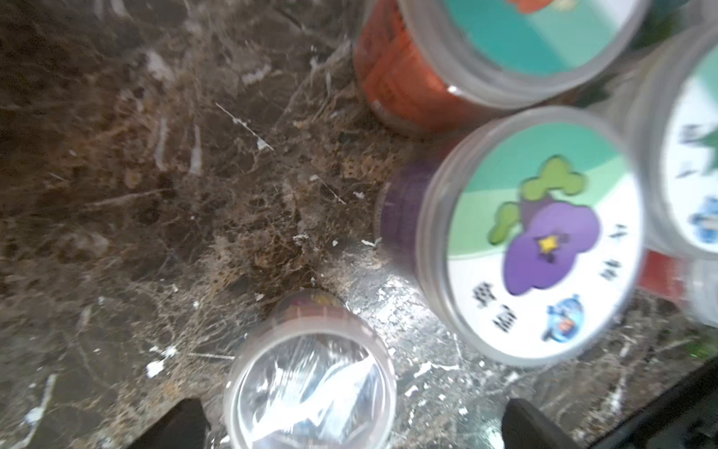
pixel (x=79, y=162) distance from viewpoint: 0.15m.
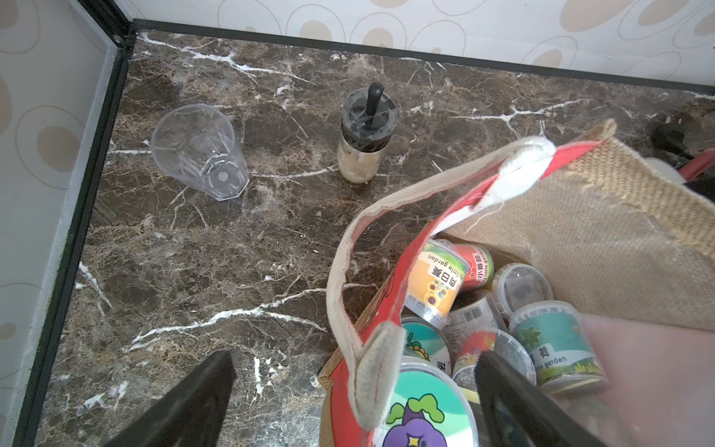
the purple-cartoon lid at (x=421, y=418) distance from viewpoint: 0.15m.
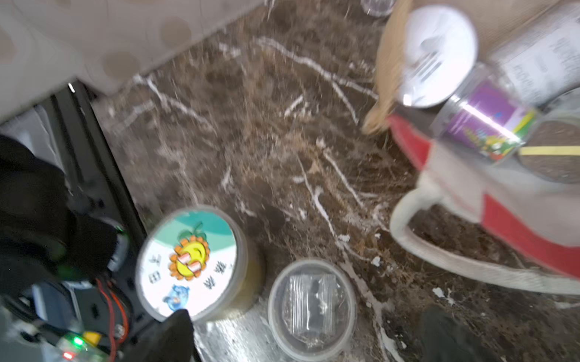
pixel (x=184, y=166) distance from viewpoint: 0.34m.
